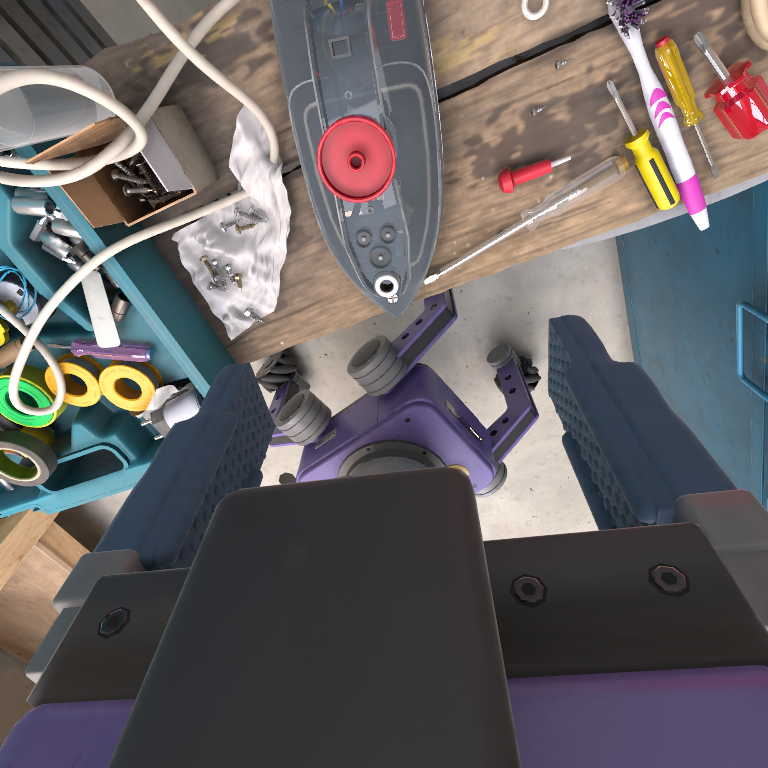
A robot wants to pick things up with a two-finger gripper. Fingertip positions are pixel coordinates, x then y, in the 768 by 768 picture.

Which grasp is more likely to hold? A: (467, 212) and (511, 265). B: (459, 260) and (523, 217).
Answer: A

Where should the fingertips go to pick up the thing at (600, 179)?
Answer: [[517, 199], [529, 238]]

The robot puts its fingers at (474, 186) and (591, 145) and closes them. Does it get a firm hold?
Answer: Yes

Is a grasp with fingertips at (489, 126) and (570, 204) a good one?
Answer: No

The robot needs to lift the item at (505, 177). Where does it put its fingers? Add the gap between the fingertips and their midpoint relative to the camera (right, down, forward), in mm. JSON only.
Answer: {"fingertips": [[491, 207], [565, 130]], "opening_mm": 66, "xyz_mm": [101, -151, 337]}

